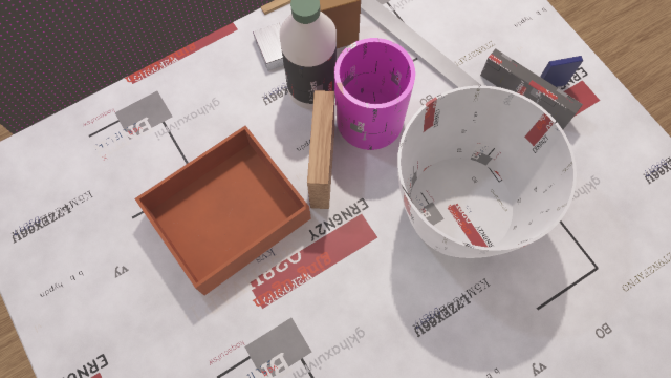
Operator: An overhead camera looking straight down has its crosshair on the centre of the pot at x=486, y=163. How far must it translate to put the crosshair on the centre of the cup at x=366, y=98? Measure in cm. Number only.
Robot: 16
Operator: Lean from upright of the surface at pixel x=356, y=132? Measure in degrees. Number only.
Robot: 1
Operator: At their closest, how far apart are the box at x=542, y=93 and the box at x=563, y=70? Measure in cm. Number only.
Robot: 1
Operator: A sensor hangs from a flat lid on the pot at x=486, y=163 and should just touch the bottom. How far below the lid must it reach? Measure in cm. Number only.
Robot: 13
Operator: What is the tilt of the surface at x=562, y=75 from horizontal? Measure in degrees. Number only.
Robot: 90
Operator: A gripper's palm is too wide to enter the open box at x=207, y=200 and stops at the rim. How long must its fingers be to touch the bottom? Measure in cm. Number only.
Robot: 4
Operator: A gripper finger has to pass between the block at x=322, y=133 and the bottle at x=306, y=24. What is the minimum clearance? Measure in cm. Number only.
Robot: 2
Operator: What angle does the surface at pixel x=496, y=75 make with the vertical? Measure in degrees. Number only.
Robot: 0
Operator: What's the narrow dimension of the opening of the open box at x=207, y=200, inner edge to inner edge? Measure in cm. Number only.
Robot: 12
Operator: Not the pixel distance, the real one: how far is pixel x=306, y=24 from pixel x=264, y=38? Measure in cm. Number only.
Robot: 16
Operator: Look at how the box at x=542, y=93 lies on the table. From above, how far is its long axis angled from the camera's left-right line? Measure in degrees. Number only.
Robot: 39
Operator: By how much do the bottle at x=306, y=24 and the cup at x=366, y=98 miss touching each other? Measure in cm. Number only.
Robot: 1
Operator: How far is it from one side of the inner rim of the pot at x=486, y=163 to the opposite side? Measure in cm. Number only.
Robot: 17
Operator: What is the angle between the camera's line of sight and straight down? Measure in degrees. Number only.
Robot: 20
